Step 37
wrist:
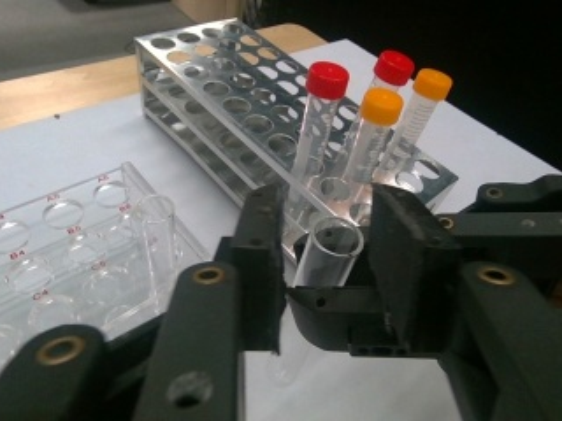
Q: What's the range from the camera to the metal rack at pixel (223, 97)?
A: 26 centimeters.
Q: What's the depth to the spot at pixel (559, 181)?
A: 12 centimeters.
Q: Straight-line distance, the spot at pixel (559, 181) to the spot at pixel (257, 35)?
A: 28 centimeters.
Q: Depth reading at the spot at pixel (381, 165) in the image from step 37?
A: 24 centimeters.
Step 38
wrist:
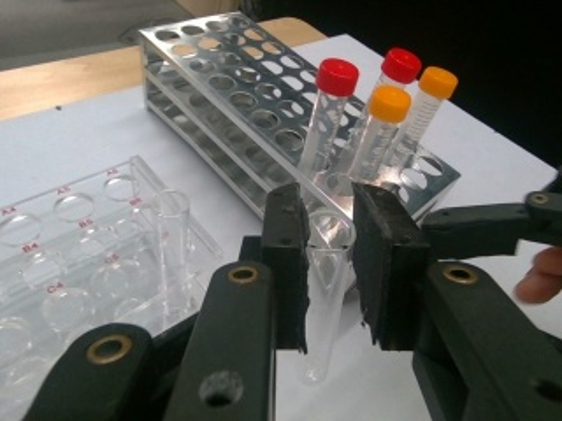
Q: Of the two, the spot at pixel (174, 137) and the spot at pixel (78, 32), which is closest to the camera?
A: The spot at pixel (174, 137).
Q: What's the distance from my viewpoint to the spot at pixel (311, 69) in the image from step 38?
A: 31 centimeters.
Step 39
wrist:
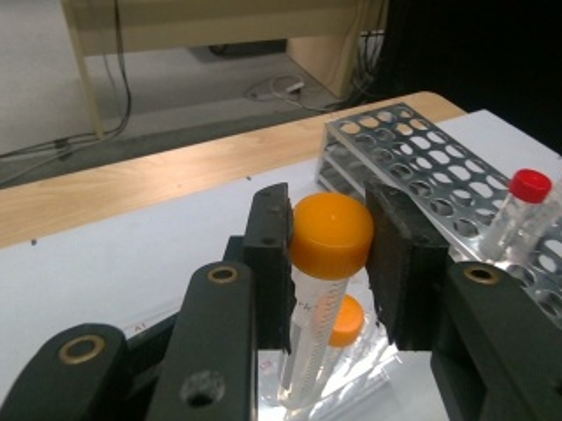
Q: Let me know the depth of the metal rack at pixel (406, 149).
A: 34 centimeters.
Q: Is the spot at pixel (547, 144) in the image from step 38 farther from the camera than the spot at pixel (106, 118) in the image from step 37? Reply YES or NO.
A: YES.
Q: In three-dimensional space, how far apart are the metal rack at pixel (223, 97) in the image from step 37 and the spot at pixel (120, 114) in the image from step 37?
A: 13 centimeters.
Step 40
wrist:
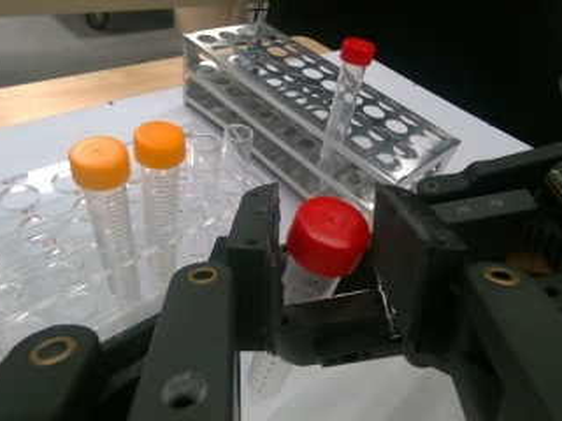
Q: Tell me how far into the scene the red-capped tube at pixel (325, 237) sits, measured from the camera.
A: 9 centimeters.
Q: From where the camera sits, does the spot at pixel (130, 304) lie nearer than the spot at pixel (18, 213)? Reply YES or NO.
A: NO.
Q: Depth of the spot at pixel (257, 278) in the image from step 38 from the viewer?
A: 7 centimeters.
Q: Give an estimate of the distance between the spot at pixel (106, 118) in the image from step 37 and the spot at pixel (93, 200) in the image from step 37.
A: 18 centimeters.
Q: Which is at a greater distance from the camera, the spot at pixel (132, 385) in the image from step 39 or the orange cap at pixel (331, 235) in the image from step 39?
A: The orange cap at pixel (331, 235) in the image from step 39.
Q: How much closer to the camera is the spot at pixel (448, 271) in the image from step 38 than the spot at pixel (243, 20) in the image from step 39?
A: 143 centimeters.
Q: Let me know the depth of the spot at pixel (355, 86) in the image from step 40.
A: 25 centimeters.
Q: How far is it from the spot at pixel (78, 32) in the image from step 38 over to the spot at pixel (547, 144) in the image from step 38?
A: 179 centimeters.
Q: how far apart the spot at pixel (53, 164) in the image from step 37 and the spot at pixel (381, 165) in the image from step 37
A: 24 centimeters.
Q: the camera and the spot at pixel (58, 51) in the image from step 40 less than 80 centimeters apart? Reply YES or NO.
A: NO.
